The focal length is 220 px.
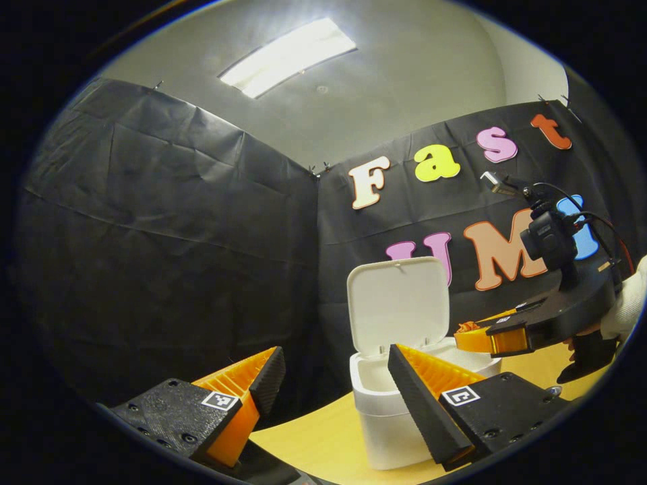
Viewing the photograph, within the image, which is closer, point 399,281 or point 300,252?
point 399,281

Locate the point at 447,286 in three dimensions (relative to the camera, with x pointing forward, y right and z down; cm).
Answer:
(34.8, 23.3, 9.5)

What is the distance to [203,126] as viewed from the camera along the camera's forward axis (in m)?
0.650

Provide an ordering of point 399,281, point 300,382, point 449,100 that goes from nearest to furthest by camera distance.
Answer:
1. point 399,281
2. point 300,382
3. point 449,100

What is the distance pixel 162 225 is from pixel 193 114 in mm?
546

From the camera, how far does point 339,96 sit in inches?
67.01

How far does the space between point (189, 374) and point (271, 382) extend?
0.602 metres

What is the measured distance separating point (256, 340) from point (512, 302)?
3.191 feet

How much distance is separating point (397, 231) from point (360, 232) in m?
0.204

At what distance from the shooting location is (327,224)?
48.36 inches

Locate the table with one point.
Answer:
[314,441]

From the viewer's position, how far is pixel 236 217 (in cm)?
76.0

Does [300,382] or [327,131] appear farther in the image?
[327,131]

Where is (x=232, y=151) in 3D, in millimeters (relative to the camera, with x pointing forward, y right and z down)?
(785, -399, -446)

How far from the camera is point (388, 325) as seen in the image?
1.157 ft

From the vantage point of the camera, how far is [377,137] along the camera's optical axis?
6.442 feet

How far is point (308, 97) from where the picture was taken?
1709 millimetres

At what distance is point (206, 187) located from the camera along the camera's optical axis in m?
0.659
